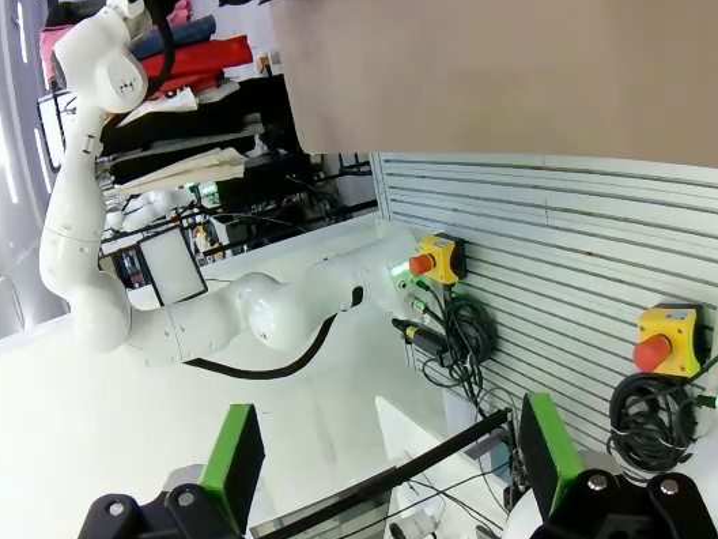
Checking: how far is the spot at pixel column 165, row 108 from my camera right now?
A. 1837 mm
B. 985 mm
A
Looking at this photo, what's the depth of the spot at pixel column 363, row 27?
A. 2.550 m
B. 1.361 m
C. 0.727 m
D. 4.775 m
C
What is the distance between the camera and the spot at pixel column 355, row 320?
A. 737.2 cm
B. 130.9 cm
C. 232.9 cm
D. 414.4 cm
B
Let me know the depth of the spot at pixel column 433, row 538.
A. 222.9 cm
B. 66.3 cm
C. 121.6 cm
C
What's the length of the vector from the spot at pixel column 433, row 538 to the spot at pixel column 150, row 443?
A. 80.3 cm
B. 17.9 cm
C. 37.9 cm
A
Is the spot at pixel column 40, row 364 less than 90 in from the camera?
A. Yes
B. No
A
